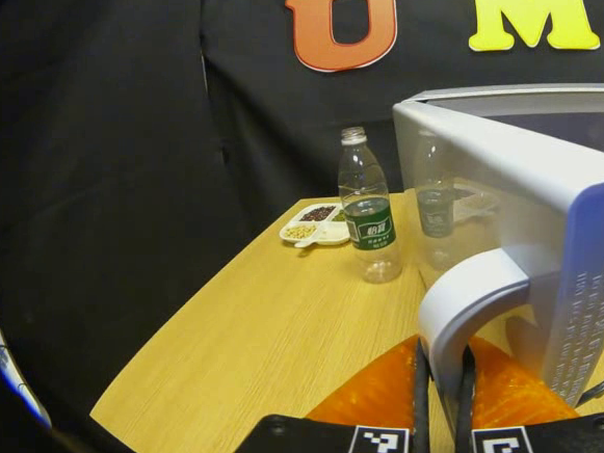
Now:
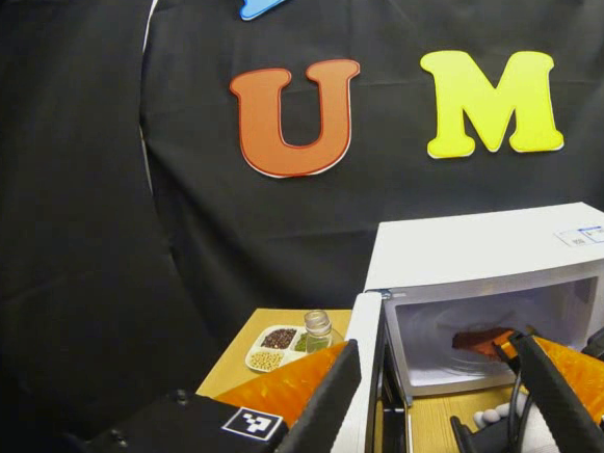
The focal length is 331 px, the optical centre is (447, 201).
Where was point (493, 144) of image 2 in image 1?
[531, 41]
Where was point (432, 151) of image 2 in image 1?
[474, 44]
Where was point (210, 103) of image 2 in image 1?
[266, 18]
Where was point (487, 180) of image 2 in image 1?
[526, 70]
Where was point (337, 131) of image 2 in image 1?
[384, 30]
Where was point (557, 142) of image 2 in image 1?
[594, 43]
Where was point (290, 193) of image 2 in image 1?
[340, 86]
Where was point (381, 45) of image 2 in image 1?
out of view
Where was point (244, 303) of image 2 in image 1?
[288, 193]
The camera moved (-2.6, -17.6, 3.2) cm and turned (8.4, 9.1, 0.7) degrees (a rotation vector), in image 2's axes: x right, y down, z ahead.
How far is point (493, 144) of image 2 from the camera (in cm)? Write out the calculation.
Match in image 1: (531, 41)
Lens distortion: too large to triangulate
Depth ≈ 73.9 cm
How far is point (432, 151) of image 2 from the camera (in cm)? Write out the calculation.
Match in image 1: (474, 44)
Lens distortion: too large to triangulate
Depth ≈ 71.0 cm
